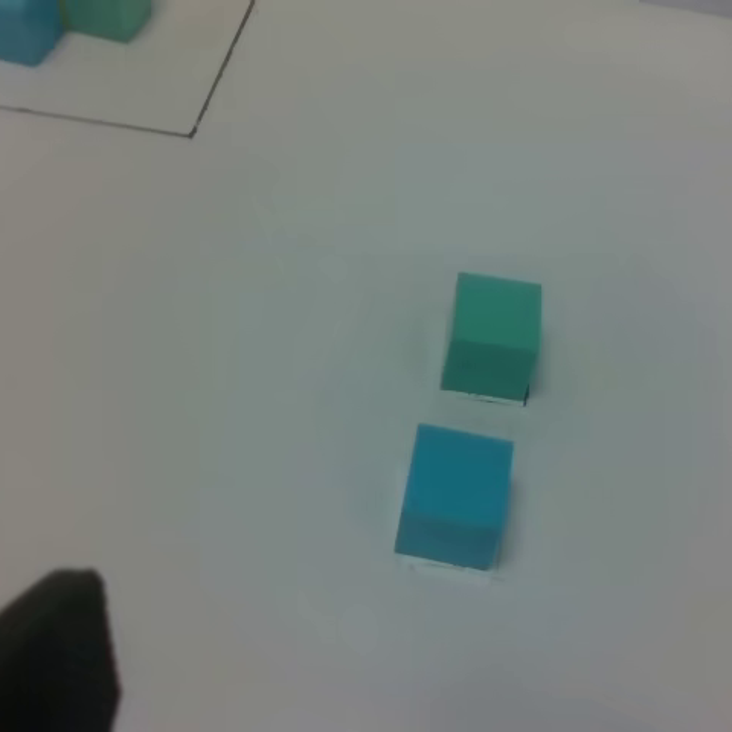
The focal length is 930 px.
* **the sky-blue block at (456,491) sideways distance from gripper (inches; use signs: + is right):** 1
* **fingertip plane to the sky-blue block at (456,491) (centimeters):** 21
